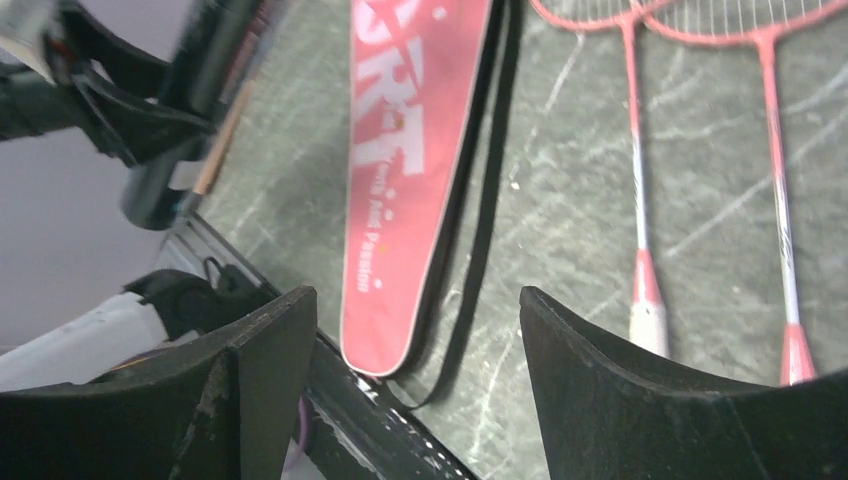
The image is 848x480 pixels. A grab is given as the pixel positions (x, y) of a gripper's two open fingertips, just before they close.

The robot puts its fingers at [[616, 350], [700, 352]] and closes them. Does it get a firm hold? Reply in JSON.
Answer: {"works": false, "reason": "slips"}

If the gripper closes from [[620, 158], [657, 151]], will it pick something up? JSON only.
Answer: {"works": false, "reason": "off_balance"}

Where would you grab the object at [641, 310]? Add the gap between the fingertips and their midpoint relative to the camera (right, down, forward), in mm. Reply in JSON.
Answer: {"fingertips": [[625, 236], [663, 232]], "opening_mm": 28, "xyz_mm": [175, -3, 356]}

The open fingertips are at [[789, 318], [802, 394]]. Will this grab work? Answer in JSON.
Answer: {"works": false, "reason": "slips"}

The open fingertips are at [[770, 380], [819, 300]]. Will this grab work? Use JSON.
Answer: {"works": false, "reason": "slips"}

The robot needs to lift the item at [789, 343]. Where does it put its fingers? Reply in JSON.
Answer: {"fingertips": [[765, 338], [827, 345]]}

